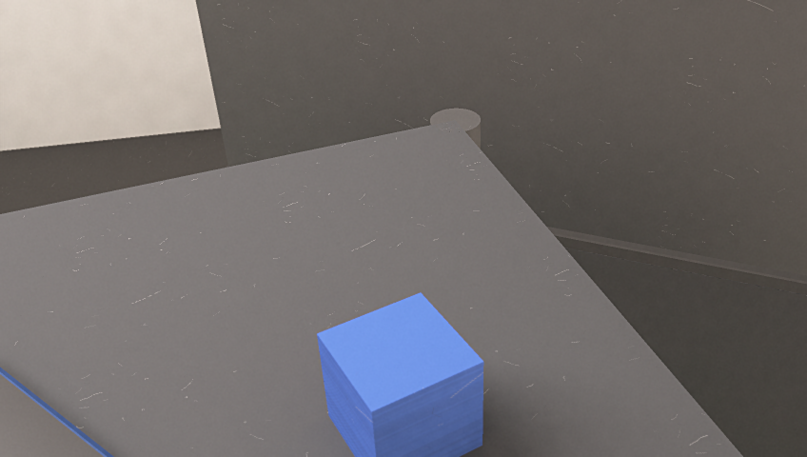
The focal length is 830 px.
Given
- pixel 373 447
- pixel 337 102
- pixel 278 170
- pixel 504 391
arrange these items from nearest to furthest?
pixel 373 447 → pixel 504 391 → pixel 278 170 → pixel 337 102

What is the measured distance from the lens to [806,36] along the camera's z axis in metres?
0.58

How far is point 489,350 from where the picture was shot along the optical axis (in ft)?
0.75

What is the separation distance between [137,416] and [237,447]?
30 millimetres

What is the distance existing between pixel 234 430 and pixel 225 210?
10.2 centimetres

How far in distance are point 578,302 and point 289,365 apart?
0.09m

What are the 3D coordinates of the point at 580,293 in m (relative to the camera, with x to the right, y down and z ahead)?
(0.052, 0.019, 0.245)

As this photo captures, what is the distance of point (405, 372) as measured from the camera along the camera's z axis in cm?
18.3

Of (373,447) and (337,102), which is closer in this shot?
(373,447)

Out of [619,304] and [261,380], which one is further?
[619,304]

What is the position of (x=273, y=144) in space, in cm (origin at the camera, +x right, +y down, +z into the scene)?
(-13.1, -8.5, 83.1)

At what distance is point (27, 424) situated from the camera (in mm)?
202

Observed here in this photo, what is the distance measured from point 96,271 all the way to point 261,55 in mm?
541

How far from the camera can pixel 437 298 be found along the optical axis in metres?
0.25

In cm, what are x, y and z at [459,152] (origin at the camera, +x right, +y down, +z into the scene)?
(2.1, -2.9, 31.5)

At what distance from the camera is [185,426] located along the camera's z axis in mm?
210

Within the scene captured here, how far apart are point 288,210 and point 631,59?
42.9 cm

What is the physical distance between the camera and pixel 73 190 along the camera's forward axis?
3.14m

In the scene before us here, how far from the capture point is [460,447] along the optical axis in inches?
7.74

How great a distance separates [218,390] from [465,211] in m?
0.11

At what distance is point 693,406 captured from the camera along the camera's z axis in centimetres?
20.8

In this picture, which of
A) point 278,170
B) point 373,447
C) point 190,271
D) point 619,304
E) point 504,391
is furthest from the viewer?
point 619,304
